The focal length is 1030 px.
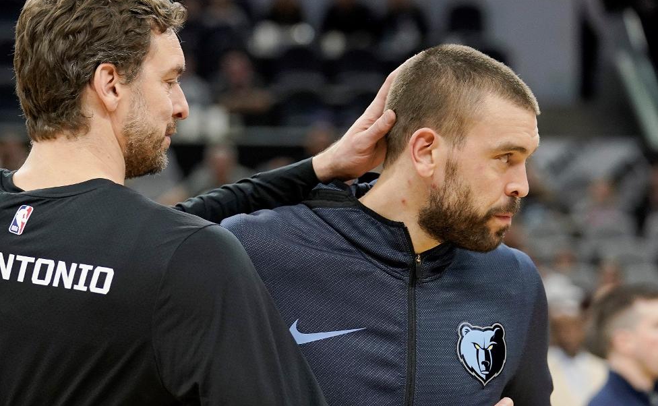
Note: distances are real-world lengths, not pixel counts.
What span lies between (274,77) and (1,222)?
33.7 ft

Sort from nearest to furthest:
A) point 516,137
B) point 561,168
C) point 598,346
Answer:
1. point 516,137
2. point 598,346
3. point 561,168

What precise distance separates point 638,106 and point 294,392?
12.0 m

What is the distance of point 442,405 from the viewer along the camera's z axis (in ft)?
7.11

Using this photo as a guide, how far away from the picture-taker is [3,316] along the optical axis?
1770 millimetres

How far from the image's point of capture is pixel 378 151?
243cm

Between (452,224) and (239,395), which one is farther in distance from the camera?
(452,224)

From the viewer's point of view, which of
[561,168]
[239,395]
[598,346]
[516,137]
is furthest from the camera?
[561,168]

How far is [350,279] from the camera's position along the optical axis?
2.24 m

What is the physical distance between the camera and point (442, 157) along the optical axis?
2227mm

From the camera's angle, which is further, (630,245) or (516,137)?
(630,245)

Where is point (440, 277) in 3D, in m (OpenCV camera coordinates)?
(0.25, 0.17, 2.29)

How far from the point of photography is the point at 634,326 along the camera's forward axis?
180 inches

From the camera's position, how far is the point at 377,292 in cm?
223

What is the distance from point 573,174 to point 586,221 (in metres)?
1.43

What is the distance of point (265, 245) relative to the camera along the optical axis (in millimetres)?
2242

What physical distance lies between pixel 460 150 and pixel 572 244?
842 centimetres

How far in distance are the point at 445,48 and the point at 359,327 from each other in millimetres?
657

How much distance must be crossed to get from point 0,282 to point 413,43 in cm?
1119

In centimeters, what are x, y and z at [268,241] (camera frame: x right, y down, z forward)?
(-13, 8, 225)

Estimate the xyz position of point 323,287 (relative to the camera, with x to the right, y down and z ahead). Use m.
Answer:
(-0.01, 0.18, 2.23)

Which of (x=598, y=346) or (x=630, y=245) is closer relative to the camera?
(x=598, y=346)

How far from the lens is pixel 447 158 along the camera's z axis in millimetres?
2220
